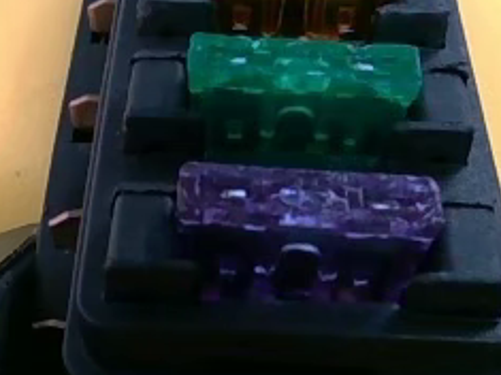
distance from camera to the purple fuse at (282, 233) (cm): 6.4
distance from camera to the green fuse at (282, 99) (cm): 7.5
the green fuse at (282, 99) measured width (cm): 1.1
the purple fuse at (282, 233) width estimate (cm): 1.0
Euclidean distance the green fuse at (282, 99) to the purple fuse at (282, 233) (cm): 1.5
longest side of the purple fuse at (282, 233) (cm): 2.0
